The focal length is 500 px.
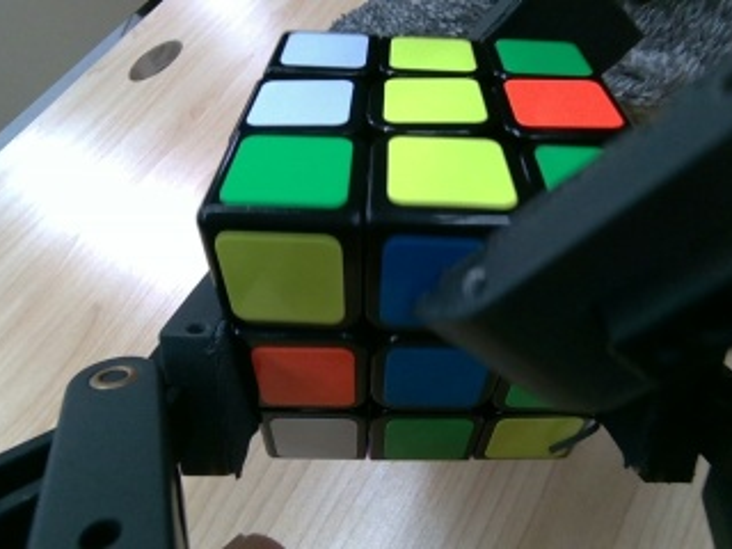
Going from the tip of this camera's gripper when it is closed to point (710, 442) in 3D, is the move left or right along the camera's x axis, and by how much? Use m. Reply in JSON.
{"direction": "right", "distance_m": 0.037}

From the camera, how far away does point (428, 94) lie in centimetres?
6.5

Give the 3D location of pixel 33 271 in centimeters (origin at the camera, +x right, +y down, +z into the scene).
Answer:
(-19.0, -0.2, 28.0)

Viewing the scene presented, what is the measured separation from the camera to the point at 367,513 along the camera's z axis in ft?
0.48

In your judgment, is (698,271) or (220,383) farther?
(220,383)

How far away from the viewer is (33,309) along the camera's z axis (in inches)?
10.19

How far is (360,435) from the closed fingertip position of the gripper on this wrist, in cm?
3.5

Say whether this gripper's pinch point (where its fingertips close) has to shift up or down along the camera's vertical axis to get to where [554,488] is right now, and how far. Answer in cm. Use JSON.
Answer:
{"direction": "down", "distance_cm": 5.1}

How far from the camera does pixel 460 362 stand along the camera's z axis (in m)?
0.07

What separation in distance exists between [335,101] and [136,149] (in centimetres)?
29.7

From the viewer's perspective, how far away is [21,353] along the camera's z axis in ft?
0.79

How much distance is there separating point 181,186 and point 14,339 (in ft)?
0.38

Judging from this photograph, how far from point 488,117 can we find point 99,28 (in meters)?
1.73

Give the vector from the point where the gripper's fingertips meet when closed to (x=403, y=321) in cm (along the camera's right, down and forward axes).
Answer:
(-0.5, 0.0, -4.5)

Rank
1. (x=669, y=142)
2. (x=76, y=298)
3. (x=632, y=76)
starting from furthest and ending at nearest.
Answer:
(x=76, y=298), (x=632, y=76), (x=669, y=142)

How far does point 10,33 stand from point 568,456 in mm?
1643

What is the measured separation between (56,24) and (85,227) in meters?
1.42

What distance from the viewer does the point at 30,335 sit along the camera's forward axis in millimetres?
248

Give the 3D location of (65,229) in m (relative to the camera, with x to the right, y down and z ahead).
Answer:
(-0.180, -0.027, 0.293)

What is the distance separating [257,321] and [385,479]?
3.91 inches

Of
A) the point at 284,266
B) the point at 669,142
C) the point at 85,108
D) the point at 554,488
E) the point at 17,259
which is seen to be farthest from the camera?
the point at 85,108

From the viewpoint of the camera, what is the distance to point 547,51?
75 millimetres

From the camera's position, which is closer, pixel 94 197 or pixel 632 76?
pixel 632 76

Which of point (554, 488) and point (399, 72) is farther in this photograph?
point (554, 488)

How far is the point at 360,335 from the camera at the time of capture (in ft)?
0.23

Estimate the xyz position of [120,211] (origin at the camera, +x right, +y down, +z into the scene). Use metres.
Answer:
(-0.141, -0.036, 0.282)

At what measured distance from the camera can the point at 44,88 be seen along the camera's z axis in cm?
136.3
